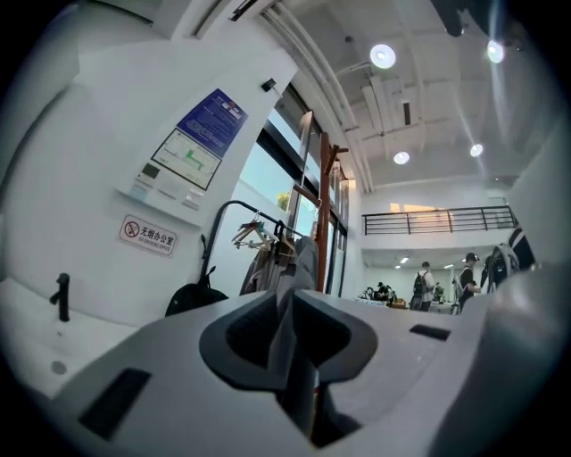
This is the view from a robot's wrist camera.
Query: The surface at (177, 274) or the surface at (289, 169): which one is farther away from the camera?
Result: the surface at (289, 169)
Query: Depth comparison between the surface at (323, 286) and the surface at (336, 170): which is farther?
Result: the surface at (336, 170)
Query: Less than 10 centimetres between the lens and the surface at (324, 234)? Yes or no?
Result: no
